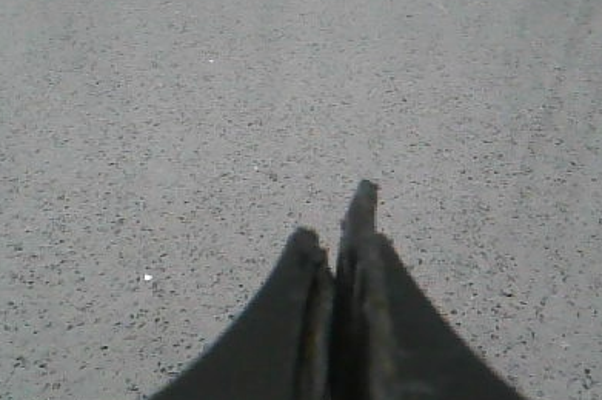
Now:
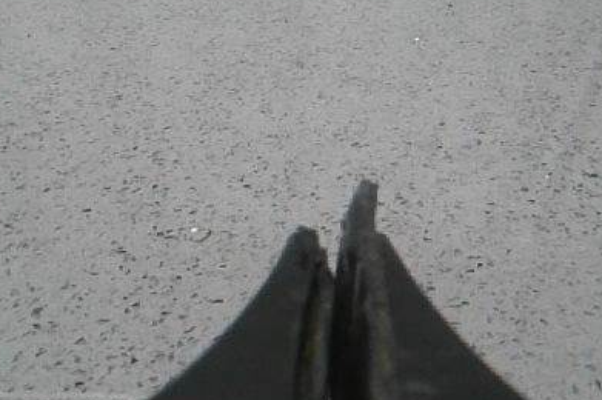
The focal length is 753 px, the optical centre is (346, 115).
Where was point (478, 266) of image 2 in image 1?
hidden
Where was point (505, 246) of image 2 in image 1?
hidden
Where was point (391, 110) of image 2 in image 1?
hidden
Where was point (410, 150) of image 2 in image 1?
hidden
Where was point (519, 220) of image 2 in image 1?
hidden
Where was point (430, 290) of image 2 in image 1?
out of view
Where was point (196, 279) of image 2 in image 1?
hidden
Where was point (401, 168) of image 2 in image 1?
hidden
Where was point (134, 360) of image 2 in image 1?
out of view
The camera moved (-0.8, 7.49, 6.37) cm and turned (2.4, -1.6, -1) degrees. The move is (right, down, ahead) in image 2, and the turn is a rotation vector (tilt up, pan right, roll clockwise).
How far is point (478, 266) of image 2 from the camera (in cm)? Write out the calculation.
Match in image 1: hidden, so can't triangulate
Depth ≈ 23.6 cm
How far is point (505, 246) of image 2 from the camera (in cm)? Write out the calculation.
Match in image 1: hidden, so can't triangulate
Depth ≈ 24.5 cm
